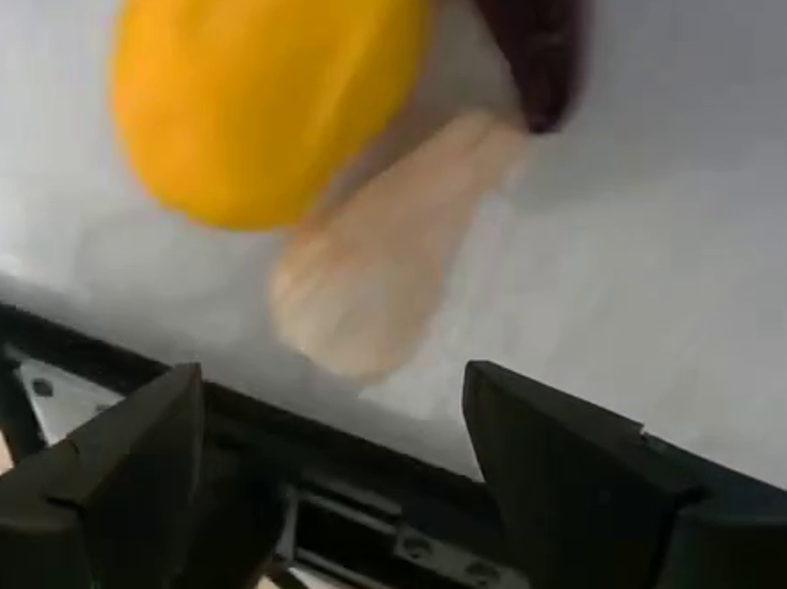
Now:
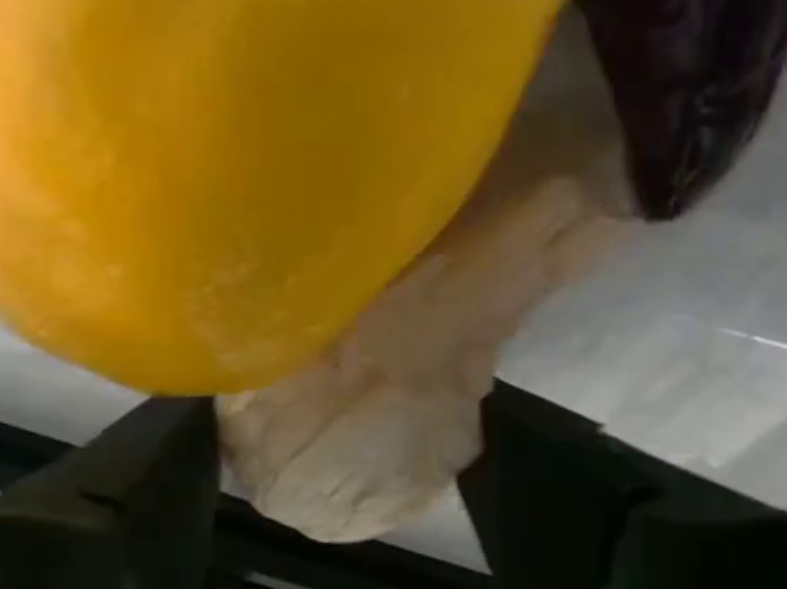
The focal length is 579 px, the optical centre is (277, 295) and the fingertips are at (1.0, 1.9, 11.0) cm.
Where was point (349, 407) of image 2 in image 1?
[339, 261]
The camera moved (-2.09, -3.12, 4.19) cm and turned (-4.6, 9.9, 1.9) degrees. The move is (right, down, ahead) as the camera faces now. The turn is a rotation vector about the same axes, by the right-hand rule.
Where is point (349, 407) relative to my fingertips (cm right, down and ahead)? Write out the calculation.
Same point in image 1: (339, 261)
Lens distortion: small
With the camera's turn undone = (339, 261) rotated by (4.6, -9.9, -1.9) degrees = (237, 214)
Parallax in y = 214 - 407 = -193 px
Pixels from centre = 214 - 295 = -81 px
Depth = (focal length * move down - pixels from centre * move ahead) / parallax = (579 * (-3.12) - (-81) * 4.19) / (-193) = (-1806.48 - (-339.39)) / (-193) = -1467.09 / (-193) = 7.6 cm
Right of the camera = (x - centre x) * depth / focal length = (349 - 277) * 7.6 / 579 = 0.9 cm
Down from the camera = (y - centre y) * depth / focal length = (407 - 295) * 7.6 / 579 = 1.5 cm
From the fingertips = (right, down, depth) - fingertips = (0.9, 1.5, 7.6) - (1.0, 1.9, 11.0) = (-0.1, -0.4, -3.4) cm
Between the fingers? maybe
